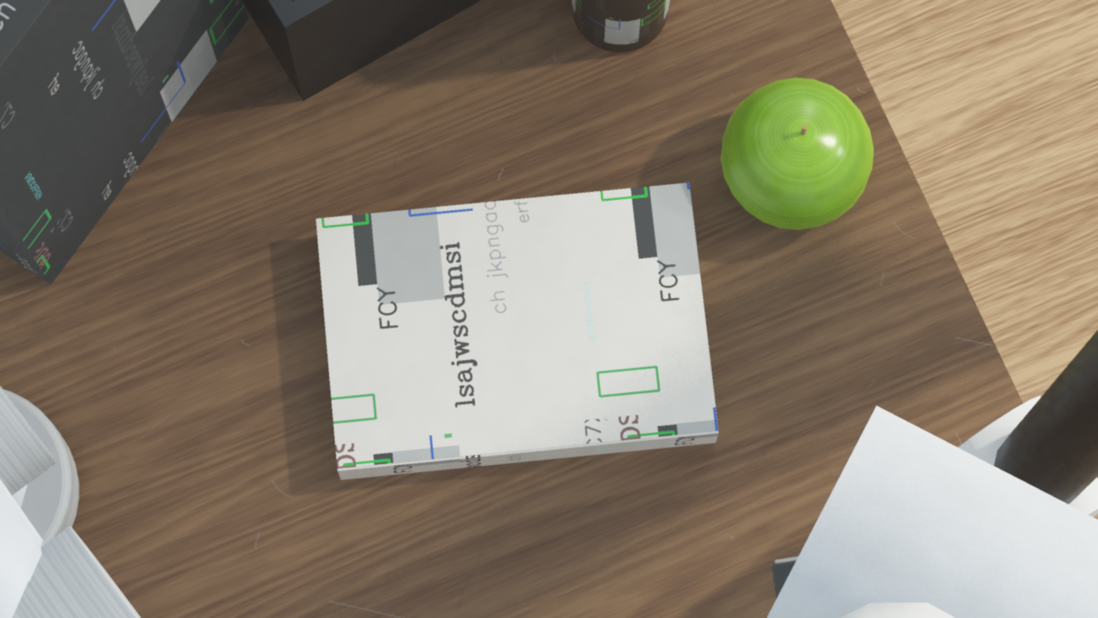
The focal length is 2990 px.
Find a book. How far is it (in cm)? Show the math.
Location: (515, 331)
Endpoints: (327, 349), (703, 312)
Span in pixels = √((703 - 327)² + (349 - 312)²) = 378 px
True span ≈ 19.8 cm
Distance from the camera = focal length · true span / span in pixels = 2990 · 19.8 / 378 = 156.6 cm
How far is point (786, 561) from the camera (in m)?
1.15
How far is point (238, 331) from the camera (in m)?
1.59
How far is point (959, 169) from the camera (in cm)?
260.0
